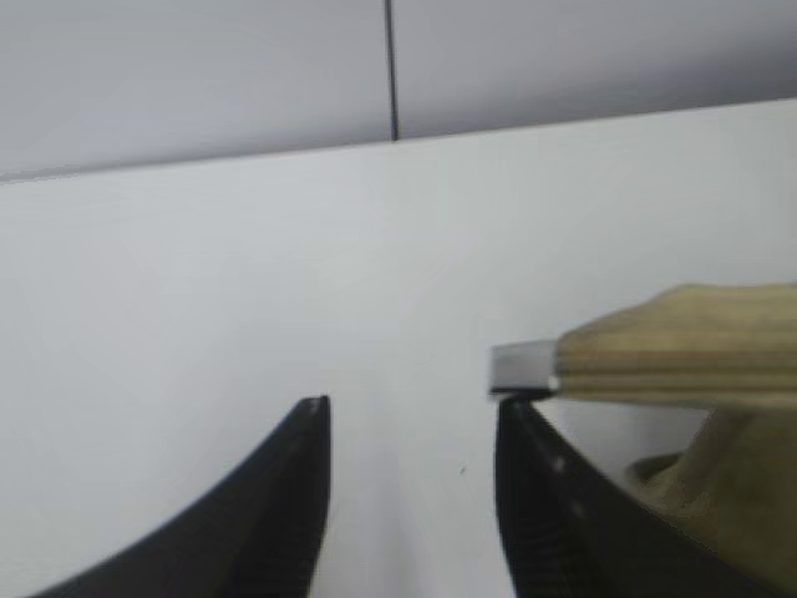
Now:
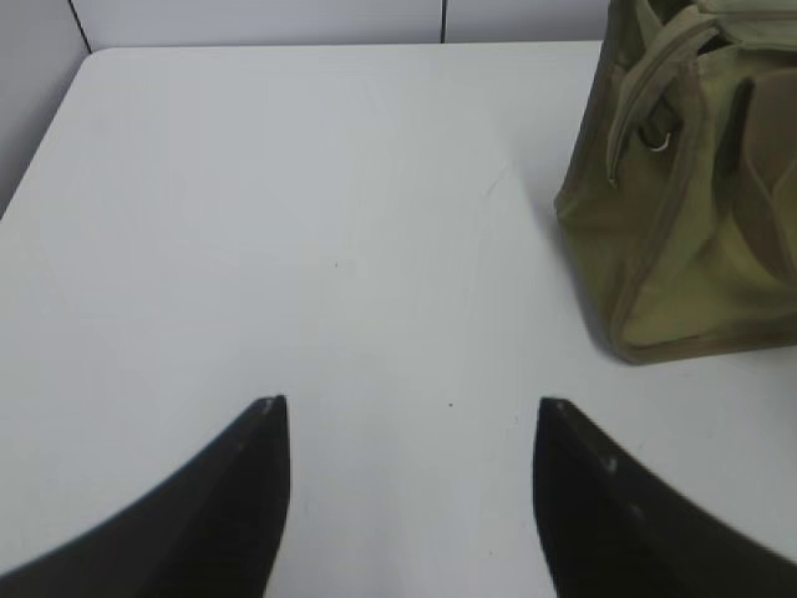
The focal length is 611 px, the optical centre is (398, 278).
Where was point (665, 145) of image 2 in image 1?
out of view
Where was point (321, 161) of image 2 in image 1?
[230, 373]
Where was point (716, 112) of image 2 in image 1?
out of view
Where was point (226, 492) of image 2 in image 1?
on the gripper
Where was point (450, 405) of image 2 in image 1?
out of view
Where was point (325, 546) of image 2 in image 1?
out of view
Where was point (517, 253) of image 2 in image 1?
hidden
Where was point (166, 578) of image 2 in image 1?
on the gripper
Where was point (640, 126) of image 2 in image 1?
out of view
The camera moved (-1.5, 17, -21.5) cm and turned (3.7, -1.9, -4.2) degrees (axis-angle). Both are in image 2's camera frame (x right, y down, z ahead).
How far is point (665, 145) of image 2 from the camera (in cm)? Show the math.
In image 1: out of view, so can't triangulate
Estimated depth ≈ 34.9 cm
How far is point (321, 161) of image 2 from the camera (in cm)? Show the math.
In image 1: (230, 373)
Lens distortion: small
Corrected for the turn = (230, 373) rotated by (-3.7, 1.9, 4.2) degrees = (242, 401)
Shift in y = 401 - 161 = 240 px
Pixels from centre = 401 - 278 = 123 px
Depth = (focal length × move down - pixels from centre × move ahead) / shift = (611 × 17 - 123 × (-21.5)) / 240 = (10387 - (-2644.5)) / 240 = 13031.5 / 240 = 54.3 cm
